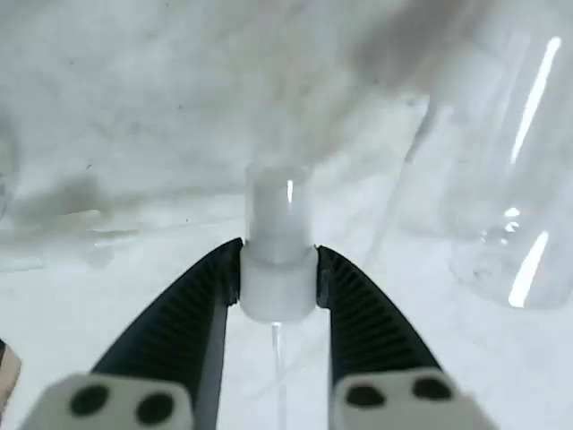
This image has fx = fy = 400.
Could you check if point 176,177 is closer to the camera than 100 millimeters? No.
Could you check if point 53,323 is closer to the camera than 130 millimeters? No.
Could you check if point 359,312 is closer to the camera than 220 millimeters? Yes.
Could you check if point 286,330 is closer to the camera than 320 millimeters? Yes.
